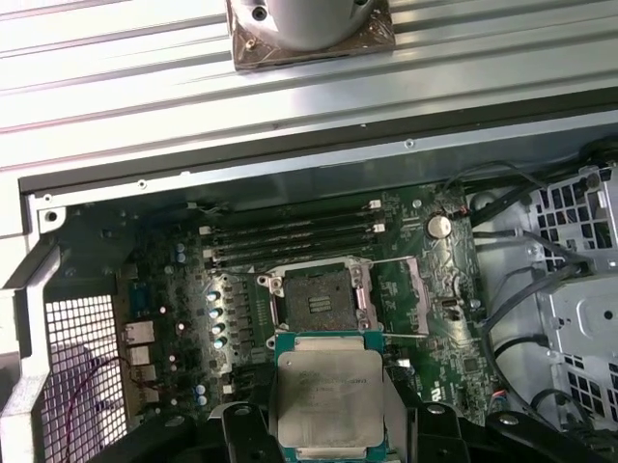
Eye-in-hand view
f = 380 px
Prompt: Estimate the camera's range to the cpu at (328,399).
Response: The cpu at (328,399) sits about 0.154 m away.

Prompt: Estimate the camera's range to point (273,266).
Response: Point (273,266) sits about 0.339 m away.

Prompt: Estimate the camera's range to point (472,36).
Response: Point (472,36) sits about 0.377 m away.

